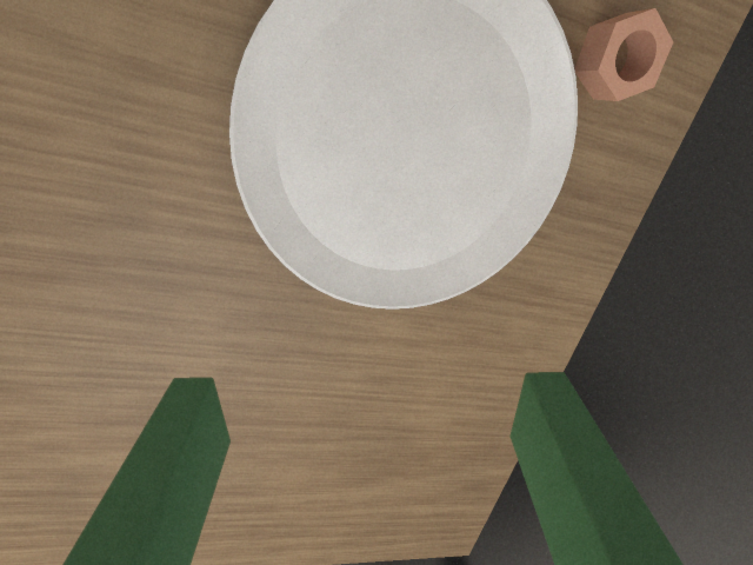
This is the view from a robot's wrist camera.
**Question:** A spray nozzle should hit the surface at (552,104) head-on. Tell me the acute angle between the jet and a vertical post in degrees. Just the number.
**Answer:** 29

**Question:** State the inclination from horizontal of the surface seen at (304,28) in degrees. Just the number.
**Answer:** 28

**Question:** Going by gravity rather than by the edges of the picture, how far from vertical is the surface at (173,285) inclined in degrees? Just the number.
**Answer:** 90

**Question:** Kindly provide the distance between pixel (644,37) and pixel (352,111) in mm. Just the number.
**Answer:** 161

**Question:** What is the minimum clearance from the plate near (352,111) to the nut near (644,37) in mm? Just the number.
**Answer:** 9

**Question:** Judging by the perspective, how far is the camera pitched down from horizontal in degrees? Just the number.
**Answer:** 61

